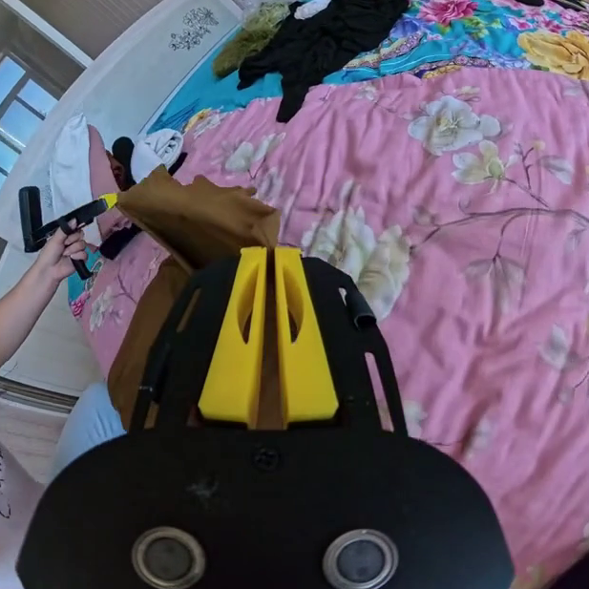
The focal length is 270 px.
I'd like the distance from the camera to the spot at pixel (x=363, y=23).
roughly 457 mm
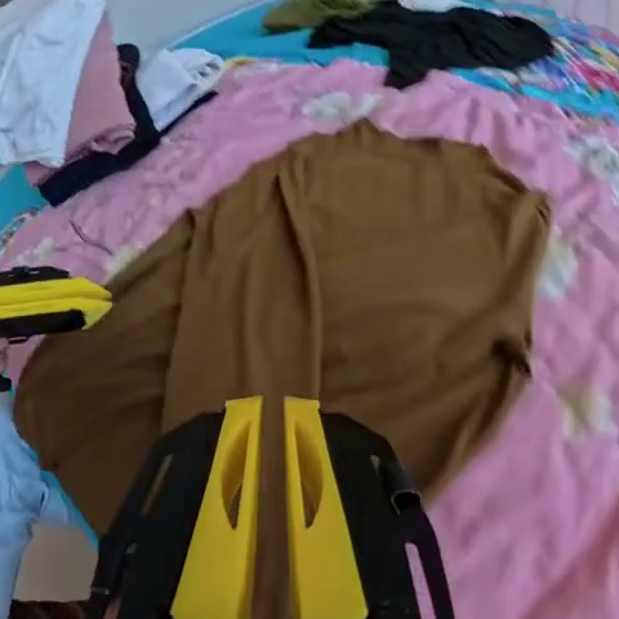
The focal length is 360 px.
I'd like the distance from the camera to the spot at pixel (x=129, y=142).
roughly 593 mm
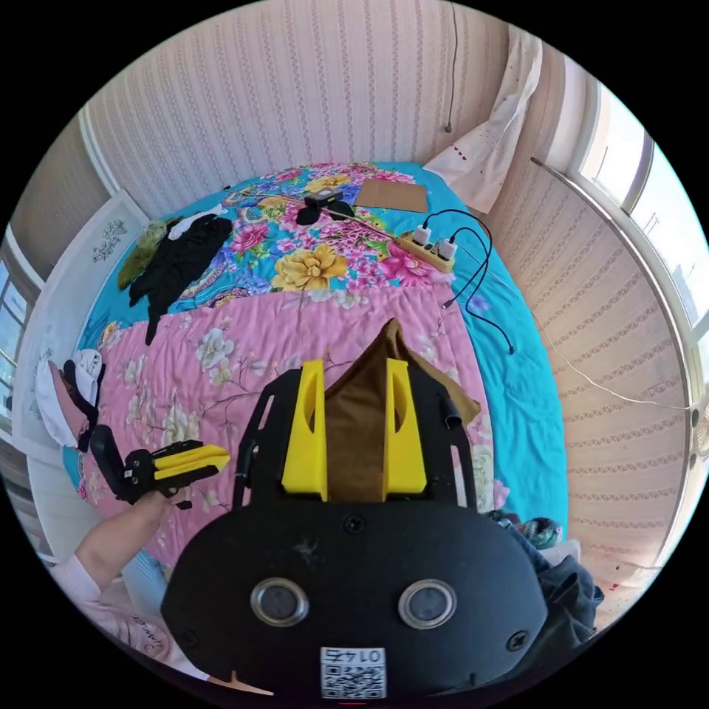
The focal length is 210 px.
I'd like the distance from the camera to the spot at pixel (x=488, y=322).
roughly 487 mm
